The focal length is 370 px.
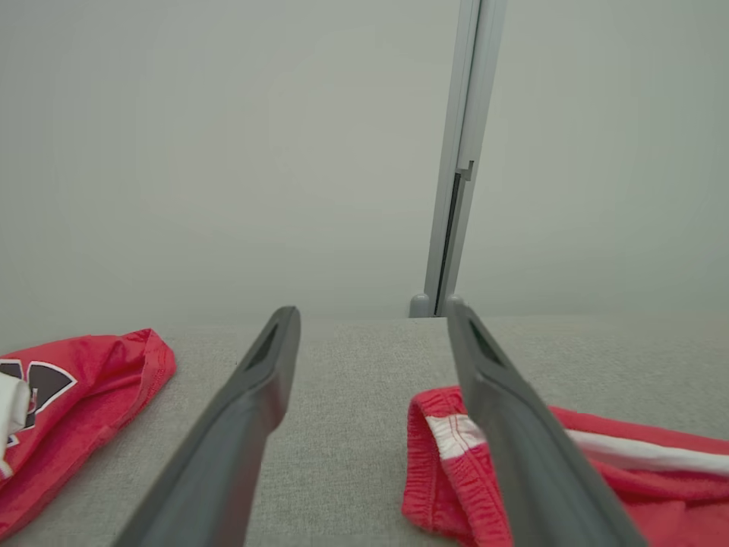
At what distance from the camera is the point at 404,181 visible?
2.181 ft

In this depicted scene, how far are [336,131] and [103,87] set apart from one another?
0.349m

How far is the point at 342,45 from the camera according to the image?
0.575 meters

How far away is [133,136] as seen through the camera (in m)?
0.596

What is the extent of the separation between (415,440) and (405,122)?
1.795 ft

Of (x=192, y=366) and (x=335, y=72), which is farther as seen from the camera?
(x=335, y=72)

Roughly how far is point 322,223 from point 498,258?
357 millimetres

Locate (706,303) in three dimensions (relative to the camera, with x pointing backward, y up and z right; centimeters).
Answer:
(-83.8, -7.1, 83.4)

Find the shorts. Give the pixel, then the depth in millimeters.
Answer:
[641, 478], 177 millimeters

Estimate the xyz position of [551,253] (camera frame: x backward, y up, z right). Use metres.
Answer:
(-0.745, 0.041, 0.385)

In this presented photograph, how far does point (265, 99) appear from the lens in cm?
59.4

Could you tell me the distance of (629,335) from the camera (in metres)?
0.400

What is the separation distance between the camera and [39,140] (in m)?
0.584

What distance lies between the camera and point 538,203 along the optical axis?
0.701 metres

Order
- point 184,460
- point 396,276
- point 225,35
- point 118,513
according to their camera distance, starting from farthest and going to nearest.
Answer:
point 396,276 → point 225,35 → point 118,513 → point 184,460

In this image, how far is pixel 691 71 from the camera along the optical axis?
62.5 cm

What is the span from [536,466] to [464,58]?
2.200 ft

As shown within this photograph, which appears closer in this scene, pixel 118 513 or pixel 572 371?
pixel 118 513
